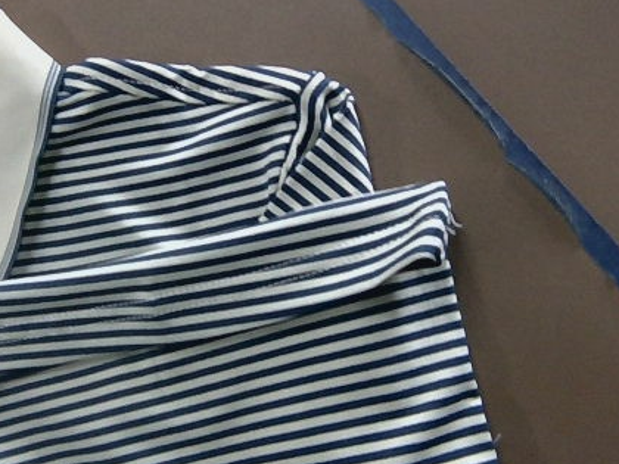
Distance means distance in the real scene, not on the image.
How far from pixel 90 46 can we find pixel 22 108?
0.135 ft

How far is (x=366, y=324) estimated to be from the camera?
0.874 feet

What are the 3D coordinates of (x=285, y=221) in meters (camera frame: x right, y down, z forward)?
(-0.009, -0.004, 0.264)

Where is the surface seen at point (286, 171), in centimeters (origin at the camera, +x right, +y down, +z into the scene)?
(-0.9, -2.4, 27.2)

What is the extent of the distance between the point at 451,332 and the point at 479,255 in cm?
3.1

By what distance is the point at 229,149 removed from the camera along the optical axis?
0.278m

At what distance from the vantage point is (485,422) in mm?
262

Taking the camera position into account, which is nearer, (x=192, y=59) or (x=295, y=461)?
(x=295, y=461)

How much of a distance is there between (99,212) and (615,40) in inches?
8.51

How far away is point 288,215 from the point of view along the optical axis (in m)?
0.265

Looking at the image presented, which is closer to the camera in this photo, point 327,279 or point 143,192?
point 327,279

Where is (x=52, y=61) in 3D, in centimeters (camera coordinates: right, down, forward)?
(-11.4, -7.6, 29.1)

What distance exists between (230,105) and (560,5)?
0.443 feet

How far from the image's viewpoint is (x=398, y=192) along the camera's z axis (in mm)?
261

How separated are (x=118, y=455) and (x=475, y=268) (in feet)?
0.527

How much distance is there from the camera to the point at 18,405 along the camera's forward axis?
282 mm

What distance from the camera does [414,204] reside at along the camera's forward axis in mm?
259

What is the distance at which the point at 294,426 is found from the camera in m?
0.269

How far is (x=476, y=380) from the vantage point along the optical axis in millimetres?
266

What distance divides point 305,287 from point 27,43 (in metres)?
0.166
